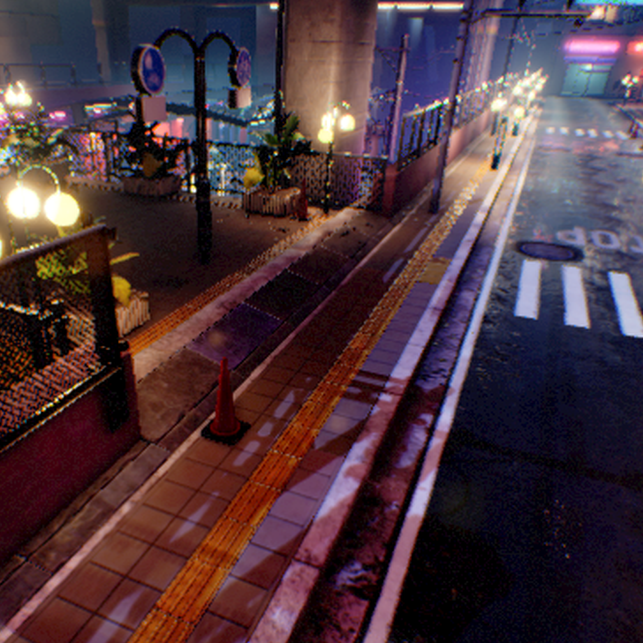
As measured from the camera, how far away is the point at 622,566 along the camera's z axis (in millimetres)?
4730

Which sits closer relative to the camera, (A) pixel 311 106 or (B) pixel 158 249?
(B) pixel 158 249

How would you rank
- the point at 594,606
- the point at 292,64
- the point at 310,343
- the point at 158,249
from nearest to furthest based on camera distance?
the point at 594,606
the point at 310,343
the point at 158,249
the point at 292,64

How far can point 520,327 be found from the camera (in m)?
9.08

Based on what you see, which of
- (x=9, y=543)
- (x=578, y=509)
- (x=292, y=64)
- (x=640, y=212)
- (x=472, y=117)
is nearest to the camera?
(x=9, y=543)

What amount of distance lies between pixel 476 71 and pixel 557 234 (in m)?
30.9

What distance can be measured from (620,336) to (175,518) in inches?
292

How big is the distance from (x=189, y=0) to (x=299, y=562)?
169 ft

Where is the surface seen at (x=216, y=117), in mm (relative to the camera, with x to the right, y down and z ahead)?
(-5016, -9296, 26866)

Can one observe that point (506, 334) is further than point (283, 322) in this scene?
Yes

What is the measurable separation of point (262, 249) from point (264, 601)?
7.59 m

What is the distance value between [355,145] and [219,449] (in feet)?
39.4

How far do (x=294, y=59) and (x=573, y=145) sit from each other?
2088 cm

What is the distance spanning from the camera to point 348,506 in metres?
4.78

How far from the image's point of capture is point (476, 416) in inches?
262

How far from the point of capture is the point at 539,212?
1629cm

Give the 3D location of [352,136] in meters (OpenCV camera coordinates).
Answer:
(0.70, -4.65, 15.23)

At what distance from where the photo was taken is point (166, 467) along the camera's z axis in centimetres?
503

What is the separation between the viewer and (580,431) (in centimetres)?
652

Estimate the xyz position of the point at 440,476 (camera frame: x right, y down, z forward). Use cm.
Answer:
(115, 155, 560)

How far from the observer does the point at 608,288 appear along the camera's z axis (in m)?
11.0

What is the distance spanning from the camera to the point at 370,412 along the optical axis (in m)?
6.16
